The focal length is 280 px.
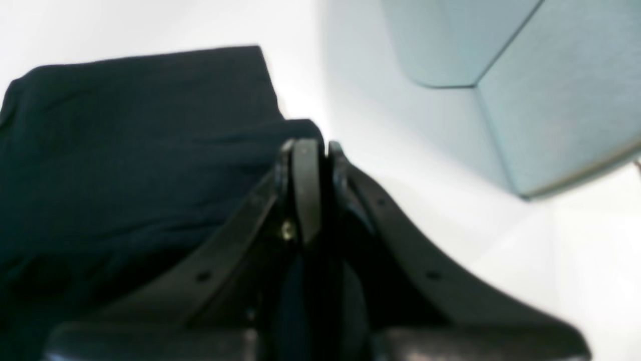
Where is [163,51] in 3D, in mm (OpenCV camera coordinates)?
(-128, -105, 221)

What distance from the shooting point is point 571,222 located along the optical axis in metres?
0.19

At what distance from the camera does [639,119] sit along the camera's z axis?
0.12 metres

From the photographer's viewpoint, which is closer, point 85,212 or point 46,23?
point 85,212

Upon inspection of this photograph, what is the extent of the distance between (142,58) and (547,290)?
0.32 meters

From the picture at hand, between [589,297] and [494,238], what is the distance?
66mm

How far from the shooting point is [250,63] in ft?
0.69

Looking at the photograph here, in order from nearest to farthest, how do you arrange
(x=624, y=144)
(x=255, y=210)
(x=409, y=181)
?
(x=255, y=210) < (x=624, y=144) < (x=409, y=181)

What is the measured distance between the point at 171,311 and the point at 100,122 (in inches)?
7.32

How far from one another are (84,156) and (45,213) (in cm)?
3.8

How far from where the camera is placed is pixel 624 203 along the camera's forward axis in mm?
198

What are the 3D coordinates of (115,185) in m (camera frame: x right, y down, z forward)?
(-0.121, 0.003, 0.160)

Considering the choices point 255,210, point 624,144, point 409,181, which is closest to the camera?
point 255,210

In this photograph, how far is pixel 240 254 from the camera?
65 millimetres

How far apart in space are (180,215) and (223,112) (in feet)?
0.24

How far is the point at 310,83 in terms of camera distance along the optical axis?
221 millimetres

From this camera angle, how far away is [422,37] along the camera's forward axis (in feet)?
0.82

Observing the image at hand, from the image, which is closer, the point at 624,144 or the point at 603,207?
the point at 624,144

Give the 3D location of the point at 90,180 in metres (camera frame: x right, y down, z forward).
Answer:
(-0.136, 0.000, 0.161)

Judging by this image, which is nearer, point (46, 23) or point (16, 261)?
point (16, 261)

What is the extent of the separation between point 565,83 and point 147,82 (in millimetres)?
263

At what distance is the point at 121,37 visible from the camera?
22.4 cm

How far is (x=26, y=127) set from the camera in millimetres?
170
